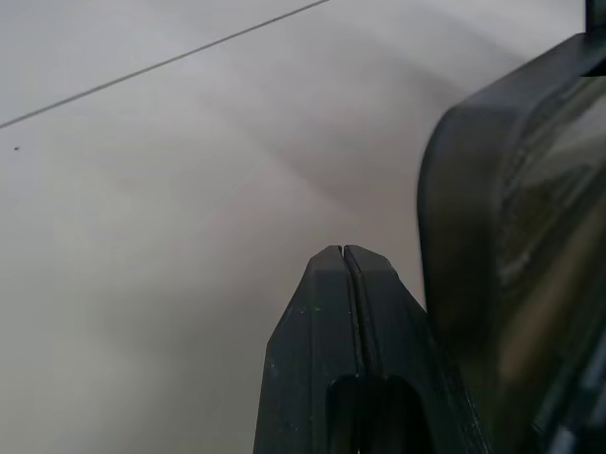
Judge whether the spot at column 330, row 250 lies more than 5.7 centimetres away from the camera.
yes
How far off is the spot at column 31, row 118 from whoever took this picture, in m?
approx. 0.141 metres
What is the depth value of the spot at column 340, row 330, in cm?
approx. 6.4 centimetres
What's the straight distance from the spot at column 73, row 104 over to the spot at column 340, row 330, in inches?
approx. 5.6 inches
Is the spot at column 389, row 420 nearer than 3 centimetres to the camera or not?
no
